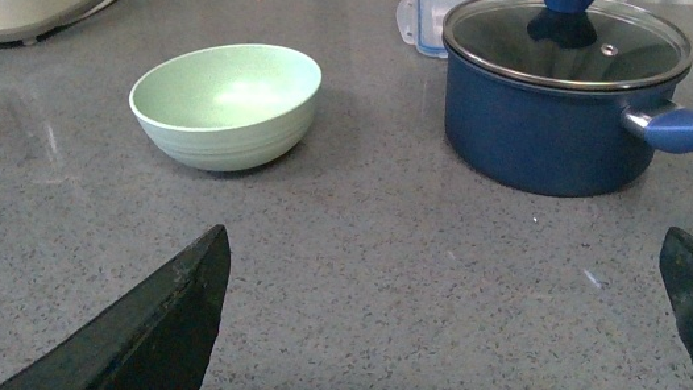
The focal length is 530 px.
### distance camera the green bowl at [225, 108]
(in centimetres) Reply in plain English.
Seen from the camera, the green bowl at [225, 108] lies at a depth of 42.9 centimeters.

### The green bowl at [225, 108] width? (in centimetres) Reply in plain English.
The green bowl at [225, 108] is approximately 12.2 centimeters in width.

